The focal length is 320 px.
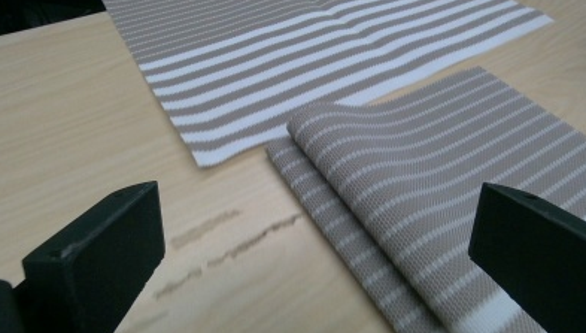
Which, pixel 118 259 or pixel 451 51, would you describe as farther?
pixel 451 51

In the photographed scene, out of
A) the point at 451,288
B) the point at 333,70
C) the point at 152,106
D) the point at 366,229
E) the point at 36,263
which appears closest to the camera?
the point at 36,263

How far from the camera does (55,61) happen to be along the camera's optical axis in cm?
30.6

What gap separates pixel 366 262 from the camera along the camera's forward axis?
0.605 ft

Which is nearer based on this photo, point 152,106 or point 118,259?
point 118,259

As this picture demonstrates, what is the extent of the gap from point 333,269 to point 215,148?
12.3 cm

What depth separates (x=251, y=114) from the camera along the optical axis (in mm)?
269

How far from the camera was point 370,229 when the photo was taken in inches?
7.36

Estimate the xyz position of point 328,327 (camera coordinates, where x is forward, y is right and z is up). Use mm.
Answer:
(170, 19, -86)

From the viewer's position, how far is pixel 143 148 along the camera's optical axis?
243mm

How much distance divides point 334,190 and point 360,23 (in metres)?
0.243

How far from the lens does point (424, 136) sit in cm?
25.9

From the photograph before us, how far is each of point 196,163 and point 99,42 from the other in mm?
202

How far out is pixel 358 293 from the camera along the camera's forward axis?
182 mm

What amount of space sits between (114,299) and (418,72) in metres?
0.319

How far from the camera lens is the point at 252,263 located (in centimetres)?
19.1

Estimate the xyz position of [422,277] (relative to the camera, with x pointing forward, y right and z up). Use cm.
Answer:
(16.4, 6.6, -5.6)

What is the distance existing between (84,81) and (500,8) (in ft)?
1.562

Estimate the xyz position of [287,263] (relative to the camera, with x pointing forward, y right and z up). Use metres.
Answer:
(0.191, -0.004, -0.058)

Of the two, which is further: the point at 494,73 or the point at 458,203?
the point at 494,73

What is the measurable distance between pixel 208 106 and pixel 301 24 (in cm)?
16.3

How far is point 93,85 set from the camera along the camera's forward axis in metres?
0.286

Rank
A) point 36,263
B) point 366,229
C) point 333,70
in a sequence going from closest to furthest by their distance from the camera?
point 36,263 < point 366,229 < point 333,70
